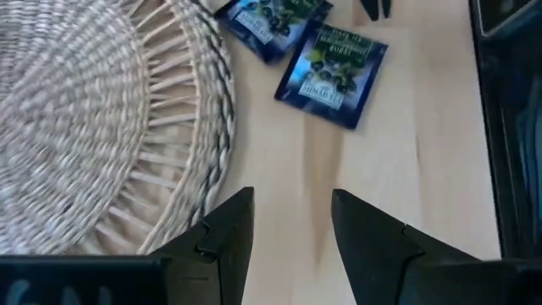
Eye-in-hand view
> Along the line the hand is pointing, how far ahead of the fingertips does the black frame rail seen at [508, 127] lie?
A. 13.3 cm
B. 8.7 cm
B
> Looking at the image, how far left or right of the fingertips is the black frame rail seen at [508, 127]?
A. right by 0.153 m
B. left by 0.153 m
A
